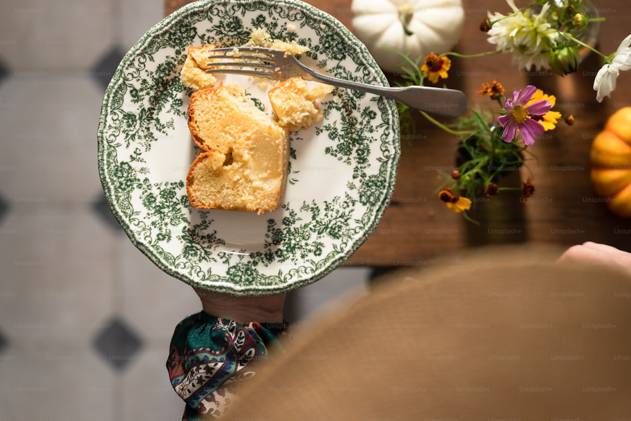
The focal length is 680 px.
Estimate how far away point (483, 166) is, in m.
0.486
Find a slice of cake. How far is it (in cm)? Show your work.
Pixel: (235, 153)
Edges: (216, 86), (252, 211)
Apparent span = sqrt((252 - 216)^2 + (211 - 86)^2) = 130 px
Physical span ≈ 8.9 cm
Depth = focal length * physical span / apparent span = 680 * 8.9 / 130 = 46.6 cm
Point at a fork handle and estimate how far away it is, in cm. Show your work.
Pixel: (406, 94)
Edges: (303, 76), (466, 106)
Apparent span = sqrt((466 - 303)^2 + (106 - 76)^2) = 166 px
Physical span ≈ 11.2 cm
Depth = focal length * physical span / apparent span = 680 * 11.2 / 166 = 45.9 cm
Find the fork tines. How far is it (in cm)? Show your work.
Pixel: (243, 61)
Edges: (207, 63), (283, 52)
Apparent span = sqrt((283 - 207)^2 + (63 - 52)^2) = 77 px
Physical span ≈ 5.3 cm
Depth = focal length * physical span / apparent span = 680 * 5.3 / 77 = 46.8 cm
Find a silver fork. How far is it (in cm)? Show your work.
Pixel: (294, 67)
Edges: (209, 56), (465, 107)
Apparent span = sqrt((465 - 209)^2 + (107 - 56)^2) = 261 px
Physical span ≈ 17.8 cm
Depth = focal length * physical span / apparent span = 680 * 17.8 / 261 = 46.4 cm
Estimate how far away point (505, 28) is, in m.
0.429
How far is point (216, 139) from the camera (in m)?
0.470
